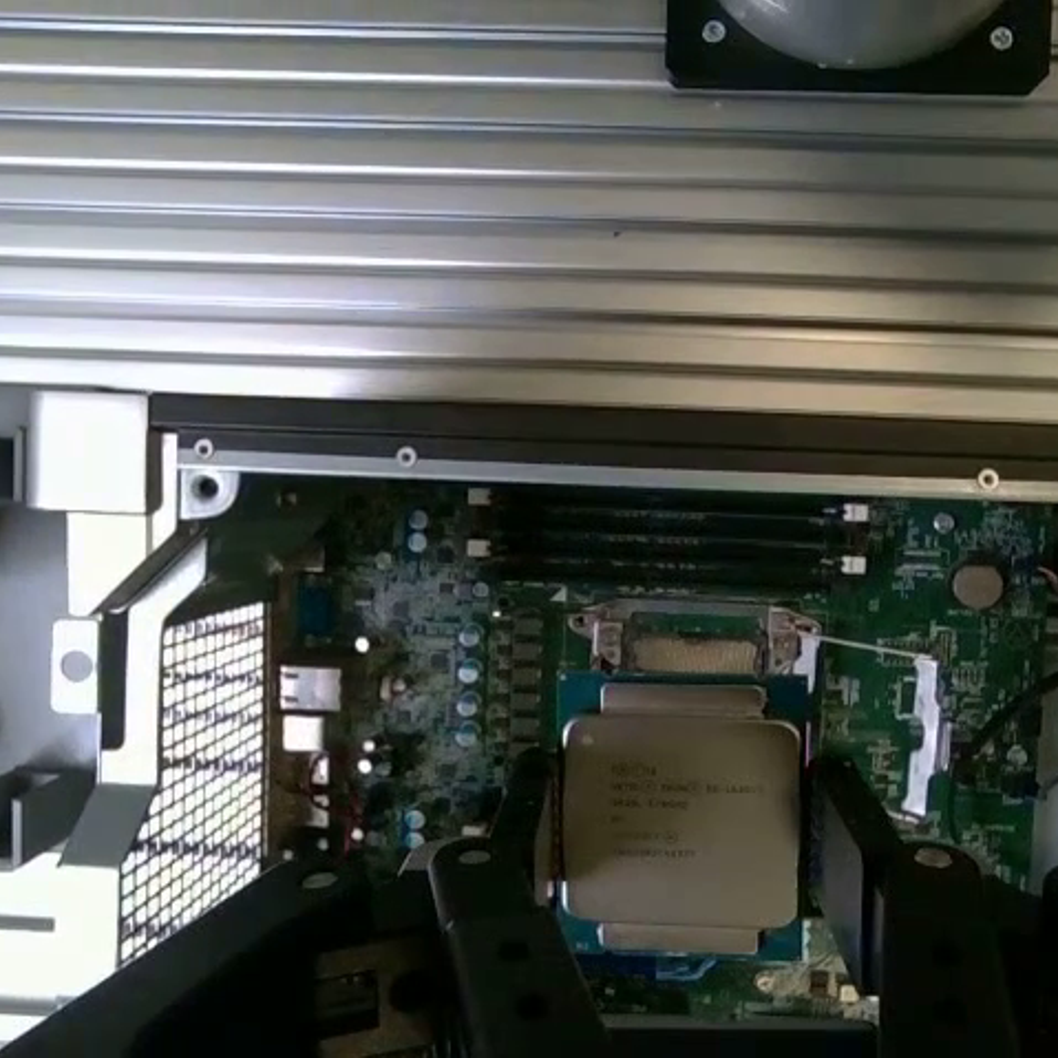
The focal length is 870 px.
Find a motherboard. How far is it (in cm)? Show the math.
Location: (694, 643)
Endpoints: (325, 743), (1034, 766)
Span in pixels = sqrt((1034 - 325)**2 + (766 - 743)**2) = 709 px
Real span ~ 28.9 cm
Distance from the camera = focal length * real span / span in pixels = 870 * 28.9 / 709 = 35.5 cm
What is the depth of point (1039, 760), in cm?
36.9
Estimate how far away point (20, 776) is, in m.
0.371
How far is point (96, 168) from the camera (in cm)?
37.4
